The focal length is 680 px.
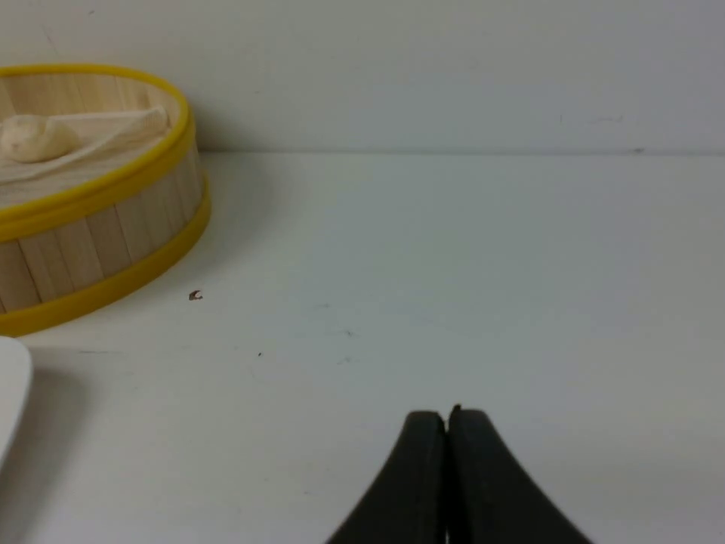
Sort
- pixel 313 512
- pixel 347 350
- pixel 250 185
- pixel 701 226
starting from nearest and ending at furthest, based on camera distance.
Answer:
pixel 313 512 → pixel 347 350 → pixel 701 226 → pixel 250 185

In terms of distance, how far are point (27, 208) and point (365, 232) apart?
0.668 feet

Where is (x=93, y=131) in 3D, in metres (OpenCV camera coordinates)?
(-0.201, -0.105, 0.540)

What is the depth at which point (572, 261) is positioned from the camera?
43.3 cm

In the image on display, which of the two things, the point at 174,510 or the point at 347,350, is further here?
the point at 347,350

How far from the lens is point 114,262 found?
0.415 meters

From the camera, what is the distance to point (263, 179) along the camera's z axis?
0.557 meters

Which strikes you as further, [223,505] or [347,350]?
[347,350]

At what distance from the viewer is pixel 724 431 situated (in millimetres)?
306

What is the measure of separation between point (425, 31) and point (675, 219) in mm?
229

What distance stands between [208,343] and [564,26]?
34.0 cm

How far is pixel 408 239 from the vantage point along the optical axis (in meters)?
0.466

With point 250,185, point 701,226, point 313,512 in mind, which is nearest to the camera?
point 313,512

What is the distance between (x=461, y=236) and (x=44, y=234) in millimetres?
250

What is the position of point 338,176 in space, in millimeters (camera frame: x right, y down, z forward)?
(-19, -76, 552)

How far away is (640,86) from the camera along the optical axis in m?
0.520

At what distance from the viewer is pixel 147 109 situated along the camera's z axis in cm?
52.8

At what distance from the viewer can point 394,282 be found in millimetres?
424

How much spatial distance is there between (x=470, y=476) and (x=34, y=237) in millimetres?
341

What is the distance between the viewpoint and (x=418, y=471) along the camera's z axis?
0.092 m

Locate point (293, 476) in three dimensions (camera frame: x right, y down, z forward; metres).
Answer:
(-0.030, 0.090, 0.304)

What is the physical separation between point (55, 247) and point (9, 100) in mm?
232

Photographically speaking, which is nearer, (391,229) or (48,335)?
(48,335)
